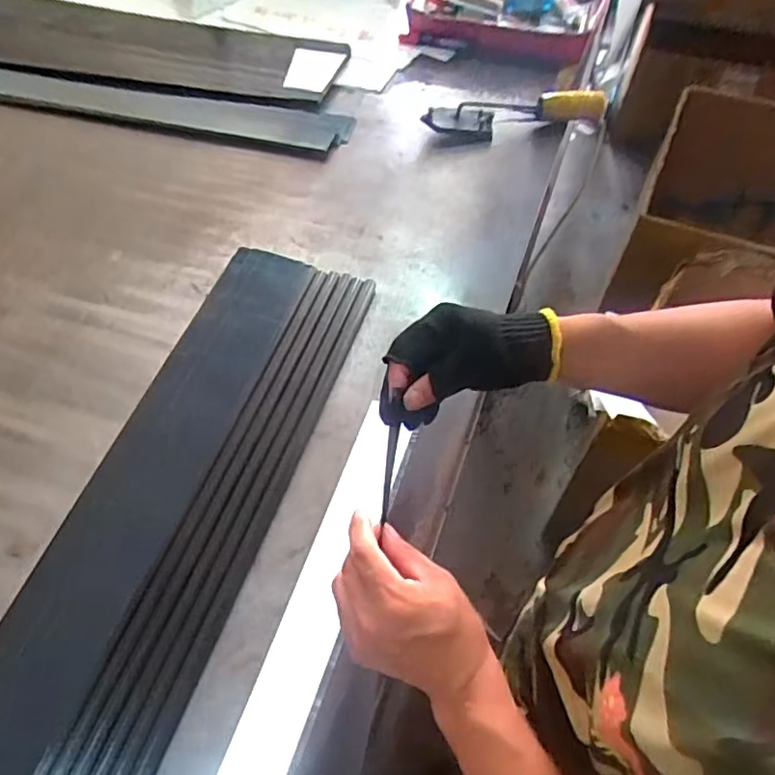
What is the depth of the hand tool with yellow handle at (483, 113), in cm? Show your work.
Edges: (422, 123), (608, 101)
Real span: about 28.3 cm
Span in the image = sqrt((608 - 422)^2 + (123 - 101)^2) = 187 px
Focal length: about 600 px
Distance from the camera = focal length * real span / span in the image = 600 * 28.3 / 187 = 90.8 cm
